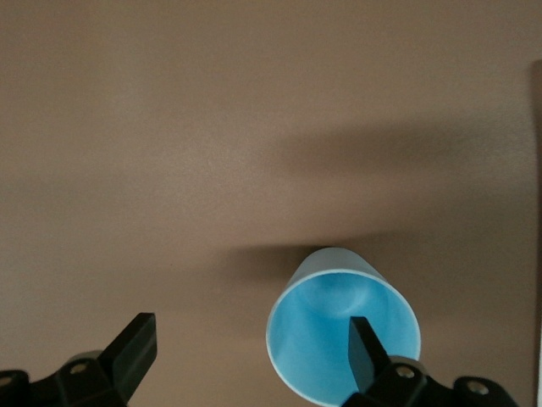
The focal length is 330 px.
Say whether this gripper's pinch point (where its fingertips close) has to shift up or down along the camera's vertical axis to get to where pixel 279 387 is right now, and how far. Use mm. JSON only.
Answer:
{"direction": "down", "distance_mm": 81}

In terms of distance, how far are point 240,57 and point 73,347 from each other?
273mm

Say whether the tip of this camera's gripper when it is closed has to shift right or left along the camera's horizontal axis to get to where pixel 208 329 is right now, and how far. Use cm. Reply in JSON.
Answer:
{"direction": "left", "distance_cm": 4.1}

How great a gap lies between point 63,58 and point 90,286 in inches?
7.02

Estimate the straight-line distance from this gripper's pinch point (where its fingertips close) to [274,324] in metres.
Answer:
0.02

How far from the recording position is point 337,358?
20.2 centimetres

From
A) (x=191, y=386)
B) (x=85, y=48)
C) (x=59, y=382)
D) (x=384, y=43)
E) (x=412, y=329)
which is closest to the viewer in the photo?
(x=59, y=382)

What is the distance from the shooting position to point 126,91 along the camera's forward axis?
0.24 metres

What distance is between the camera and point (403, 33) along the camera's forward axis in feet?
0.71

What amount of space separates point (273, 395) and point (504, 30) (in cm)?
30.6

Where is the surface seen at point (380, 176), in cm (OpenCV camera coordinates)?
(7.5, -2.1, 22.9)

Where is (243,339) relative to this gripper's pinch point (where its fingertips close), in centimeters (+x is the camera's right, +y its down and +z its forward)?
(-1.3, 4.2, 9.3)

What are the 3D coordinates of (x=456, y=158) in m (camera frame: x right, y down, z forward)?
(0.124, -0.033, 0.221)

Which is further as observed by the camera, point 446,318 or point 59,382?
point 446,318

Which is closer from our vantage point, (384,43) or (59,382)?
(59,382)

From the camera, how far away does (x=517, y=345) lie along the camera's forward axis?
232 mm

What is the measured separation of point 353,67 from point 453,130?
7.9 cm

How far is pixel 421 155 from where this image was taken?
22.4 centimetres

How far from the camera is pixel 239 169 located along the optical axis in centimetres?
24.0

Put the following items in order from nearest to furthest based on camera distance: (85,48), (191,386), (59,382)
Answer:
(59,382)
(85,48)
(191,386)

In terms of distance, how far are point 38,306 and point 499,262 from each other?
363 mm

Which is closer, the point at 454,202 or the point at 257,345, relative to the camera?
the point at 454,202

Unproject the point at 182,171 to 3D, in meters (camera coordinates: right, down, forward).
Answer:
(-0.068, -0.027, 0.246)

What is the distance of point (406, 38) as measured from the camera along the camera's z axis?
0.22 m

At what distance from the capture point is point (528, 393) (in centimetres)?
23.5

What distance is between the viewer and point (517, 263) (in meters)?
0.23

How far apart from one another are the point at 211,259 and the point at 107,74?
0.16m
